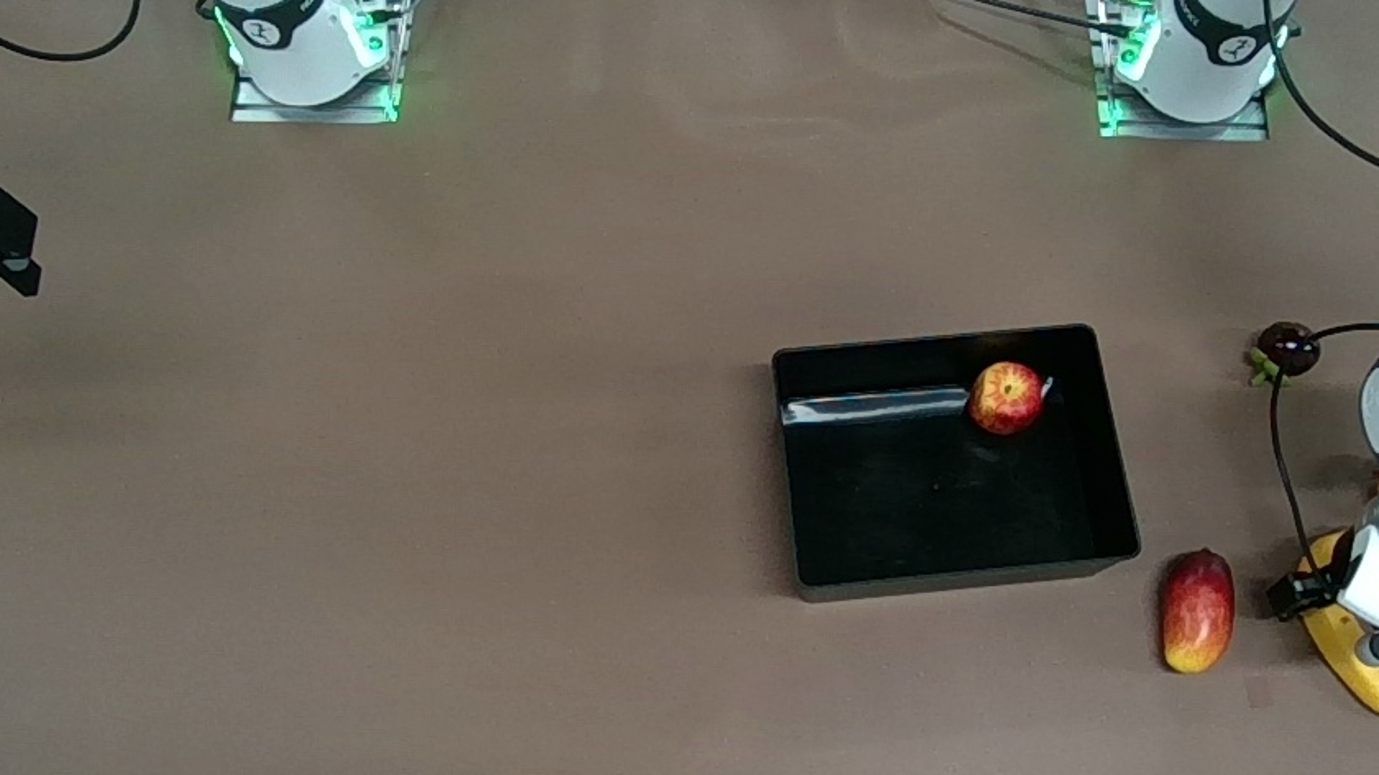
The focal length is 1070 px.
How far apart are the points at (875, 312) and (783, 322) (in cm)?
10.2
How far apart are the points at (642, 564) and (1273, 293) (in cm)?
75.5
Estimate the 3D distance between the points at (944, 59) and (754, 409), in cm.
50.3
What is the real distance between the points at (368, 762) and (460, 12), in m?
0.891
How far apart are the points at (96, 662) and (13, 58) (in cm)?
76.3
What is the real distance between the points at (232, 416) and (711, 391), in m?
0.511
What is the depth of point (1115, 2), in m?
1.297
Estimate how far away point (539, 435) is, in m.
1.134
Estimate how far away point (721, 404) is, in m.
1.144
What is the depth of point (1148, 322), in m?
1.169
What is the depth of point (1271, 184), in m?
1.232
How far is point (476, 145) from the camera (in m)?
1.247
